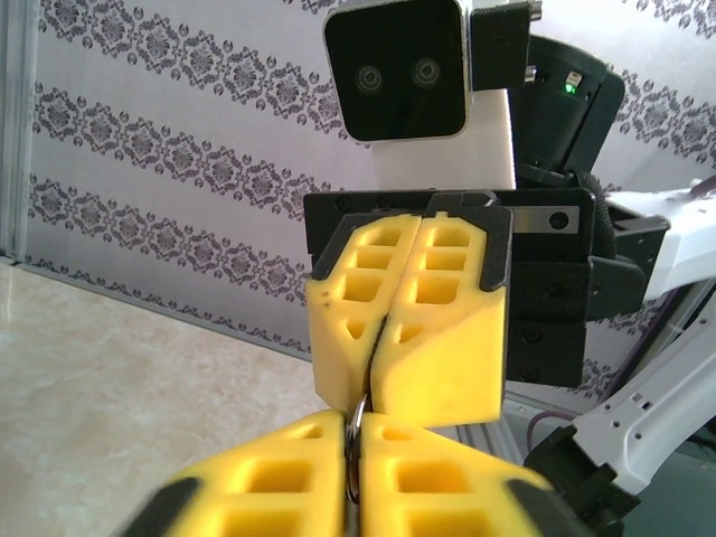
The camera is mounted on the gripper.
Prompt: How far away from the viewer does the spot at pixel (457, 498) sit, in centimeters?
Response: About 6.0cm.

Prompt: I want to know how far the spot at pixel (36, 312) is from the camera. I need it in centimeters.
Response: It's 54.2cm away.

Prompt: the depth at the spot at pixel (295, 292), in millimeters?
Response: About 704mm.

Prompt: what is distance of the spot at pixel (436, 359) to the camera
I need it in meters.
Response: Roughly 0.094m from the viewpoint.

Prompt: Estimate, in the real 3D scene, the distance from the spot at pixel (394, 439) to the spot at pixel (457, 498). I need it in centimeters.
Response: I'd say 2.0cm.

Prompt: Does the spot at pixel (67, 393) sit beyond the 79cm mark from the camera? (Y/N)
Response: N

